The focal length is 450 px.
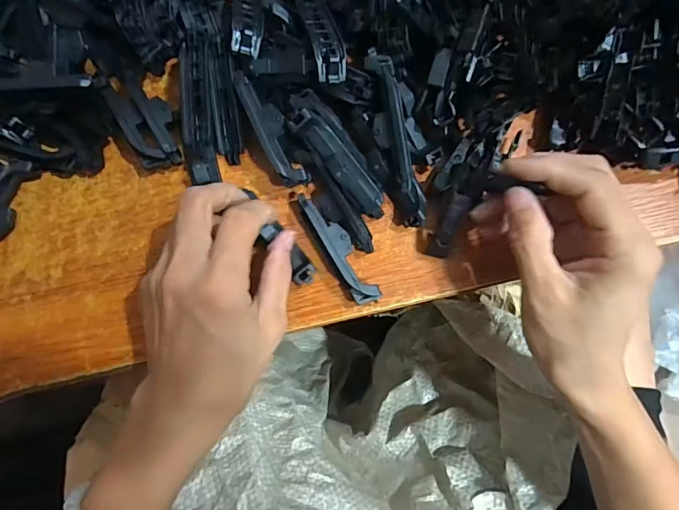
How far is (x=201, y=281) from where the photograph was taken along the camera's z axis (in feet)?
0.684

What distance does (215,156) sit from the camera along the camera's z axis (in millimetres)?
285

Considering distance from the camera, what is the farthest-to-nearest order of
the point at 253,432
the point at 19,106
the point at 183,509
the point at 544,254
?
1. the point at 253,432
2. the point at 183,509
3. the point at 19,106
4. the point at 544,254

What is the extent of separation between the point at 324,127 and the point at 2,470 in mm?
1045

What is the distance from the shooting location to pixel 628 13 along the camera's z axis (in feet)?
0.844

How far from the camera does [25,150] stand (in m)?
0.277

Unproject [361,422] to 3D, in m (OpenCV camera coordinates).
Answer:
(0.023, 0.172, 0.467)

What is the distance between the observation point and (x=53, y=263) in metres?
0.281

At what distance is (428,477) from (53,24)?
0.408 meters

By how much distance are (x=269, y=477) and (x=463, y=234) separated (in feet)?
0.712

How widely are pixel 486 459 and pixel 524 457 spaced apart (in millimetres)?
30

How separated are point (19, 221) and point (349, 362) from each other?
0.377m

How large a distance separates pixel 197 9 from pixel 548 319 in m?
0.273

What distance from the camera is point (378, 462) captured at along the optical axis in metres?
0.408

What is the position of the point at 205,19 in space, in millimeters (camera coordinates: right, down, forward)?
(-84, -148, 286)

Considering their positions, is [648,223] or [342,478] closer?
[648,223]

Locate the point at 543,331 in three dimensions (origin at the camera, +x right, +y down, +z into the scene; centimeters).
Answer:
(9.8, 3.7, 21.8)

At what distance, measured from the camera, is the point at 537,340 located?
0.730 ft

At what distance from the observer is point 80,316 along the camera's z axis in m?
0.276

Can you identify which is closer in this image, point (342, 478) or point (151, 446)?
point (151, 446)

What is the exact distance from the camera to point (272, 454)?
36.3 centimetres

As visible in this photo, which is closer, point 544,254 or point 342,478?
point 544,254

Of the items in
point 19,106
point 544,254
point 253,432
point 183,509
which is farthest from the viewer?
point 253,432
